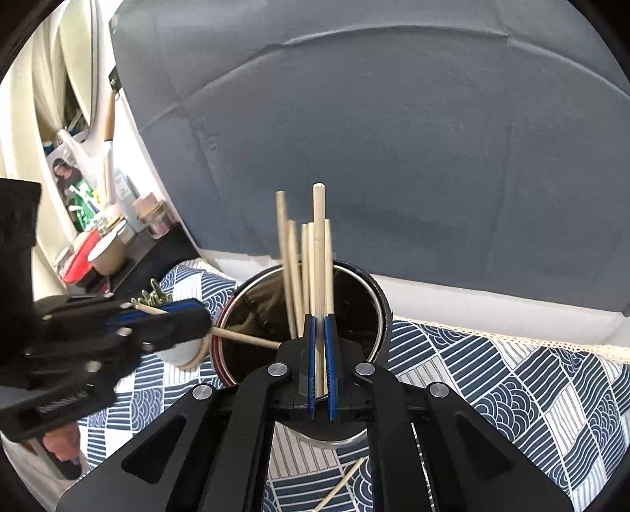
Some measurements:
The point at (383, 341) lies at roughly 4.4 inches from the camera.
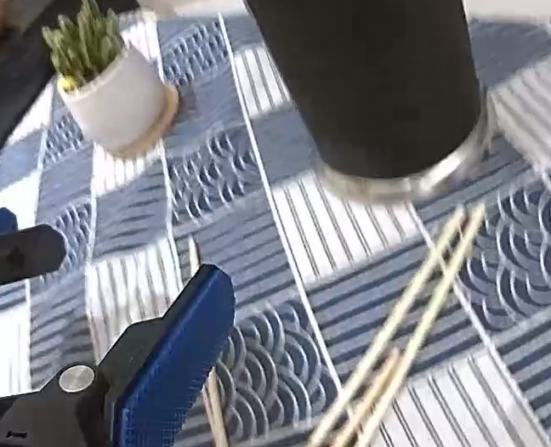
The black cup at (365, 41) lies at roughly 8.4 inches from the camera.
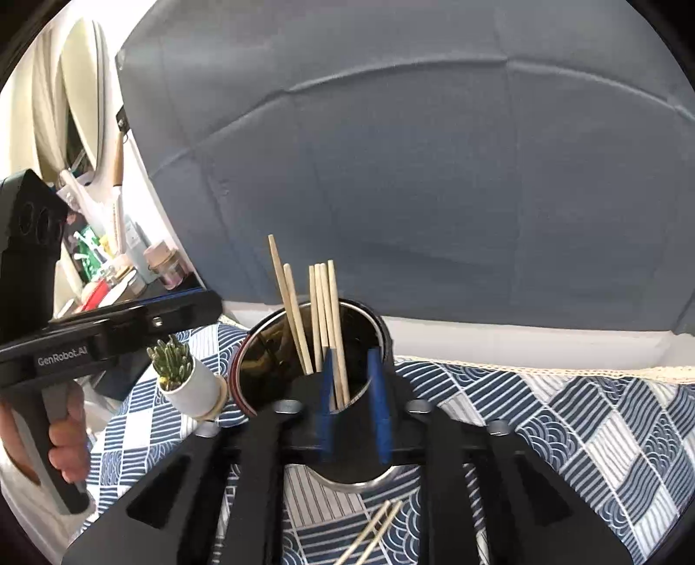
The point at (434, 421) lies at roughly 2.8 inches from the camera.
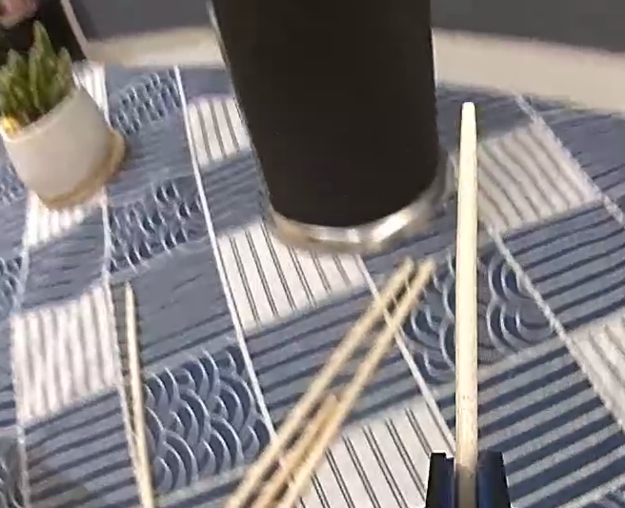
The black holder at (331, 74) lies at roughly 10.0 inches from the camera.
